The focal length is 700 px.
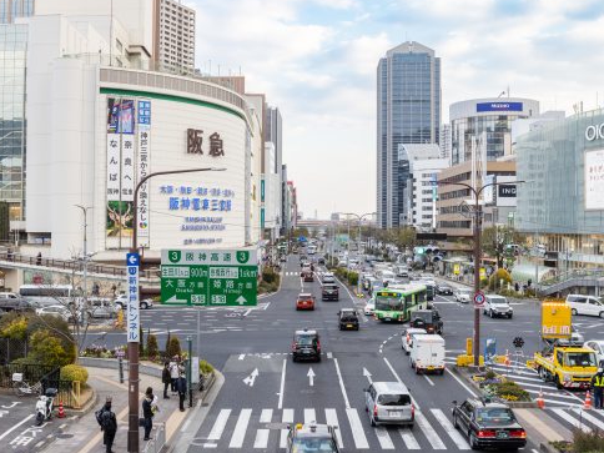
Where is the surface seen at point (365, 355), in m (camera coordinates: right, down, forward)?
(3.70, 7.55, 40.74)

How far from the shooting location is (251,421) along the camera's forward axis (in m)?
25.4

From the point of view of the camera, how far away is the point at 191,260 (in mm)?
28367

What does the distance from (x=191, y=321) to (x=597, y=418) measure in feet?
122

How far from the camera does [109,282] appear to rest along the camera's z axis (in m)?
73.3

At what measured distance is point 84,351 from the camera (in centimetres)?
3964

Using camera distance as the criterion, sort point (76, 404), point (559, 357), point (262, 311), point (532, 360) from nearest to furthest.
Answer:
point (76, 404) → point (559, 357) → point (532, 360) → point (262, 311)

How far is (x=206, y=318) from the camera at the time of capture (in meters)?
59.5

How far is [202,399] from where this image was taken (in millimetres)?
28913

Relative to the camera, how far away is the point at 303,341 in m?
37.8

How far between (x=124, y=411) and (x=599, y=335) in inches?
1467

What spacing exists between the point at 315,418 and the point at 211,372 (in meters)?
9.34

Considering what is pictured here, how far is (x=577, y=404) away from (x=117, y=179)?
60900 millimetres

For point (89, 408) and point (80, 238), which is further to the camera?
point (80, 238)

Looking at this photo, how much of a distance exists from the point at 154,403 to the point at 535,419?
13927mm

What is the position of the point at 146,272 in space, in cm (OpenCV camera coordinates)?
(-1711, 510, 7718)

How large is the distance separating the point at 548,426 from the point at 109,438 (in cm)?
1483

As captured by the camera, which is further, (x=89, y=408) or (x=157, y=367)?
(x=157, y=367)

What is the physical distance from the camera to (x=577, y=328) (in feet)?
177

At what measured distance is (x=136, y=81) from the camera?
8044cm

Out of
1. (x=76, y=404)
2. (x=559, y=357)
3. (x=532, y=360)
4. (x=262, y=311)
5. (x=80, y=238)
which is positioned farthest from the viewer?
(x=80, y=238)

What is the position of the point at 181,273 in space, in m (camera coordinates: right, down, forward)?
(-4.89, 1.93, 28.42)

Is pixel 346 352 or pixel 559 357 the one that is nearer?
pixel 559 357
